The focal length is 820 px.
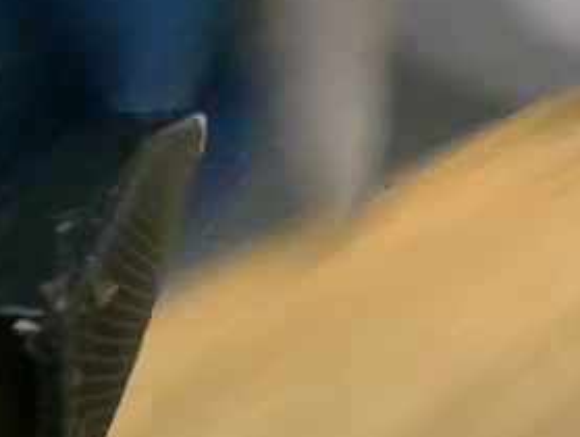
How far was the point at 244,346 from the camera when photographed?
202 mm

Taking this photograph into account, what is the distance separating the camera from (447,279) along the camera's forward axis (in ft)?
0.690

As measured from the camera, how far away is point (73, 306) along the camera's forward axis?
0.220 feet

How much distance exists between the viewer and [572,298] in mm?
205

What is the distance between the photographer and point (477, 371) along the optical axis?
0.196m

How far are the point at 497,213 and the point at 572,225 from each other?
0.021 meters

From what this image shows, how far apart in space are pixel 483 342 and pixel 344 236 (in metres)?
0.046

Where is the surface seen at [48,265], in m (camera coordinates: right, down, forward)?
(-0.019, 0.004, 0.068)

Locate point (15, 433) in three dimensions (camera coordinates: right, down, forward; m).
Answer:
(-0.021, 0.017, 0.070)

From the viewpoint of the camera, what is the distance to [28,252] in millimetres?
69

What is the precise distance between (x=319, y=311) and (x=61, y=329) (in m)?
0.144

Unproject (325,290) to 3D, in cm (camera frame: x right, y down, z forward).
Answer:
(0.9, 1.8, 21.0)

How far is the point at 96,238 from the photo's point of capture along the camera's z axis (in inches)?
2.78

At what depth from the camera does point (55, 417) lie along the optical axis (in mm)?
68

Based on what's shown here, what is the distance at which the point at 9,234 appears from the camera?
70mm
